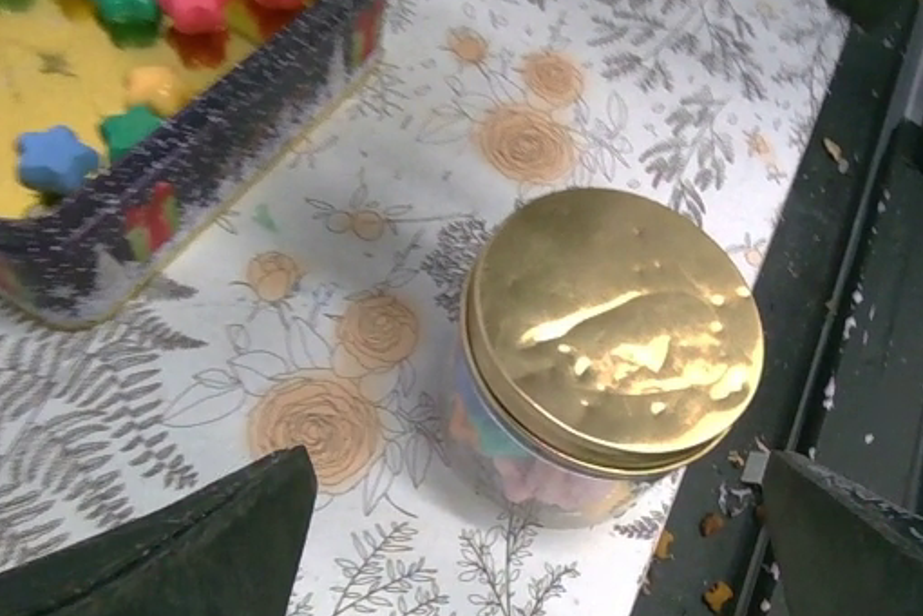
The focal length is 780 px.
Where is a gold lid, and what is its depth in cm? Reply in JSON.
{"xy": [610, 310], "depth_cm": 20.7}
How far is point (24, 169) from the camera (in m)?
0.23
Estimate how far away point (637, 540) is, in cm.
25.4
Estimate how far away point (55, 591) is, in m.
0.08
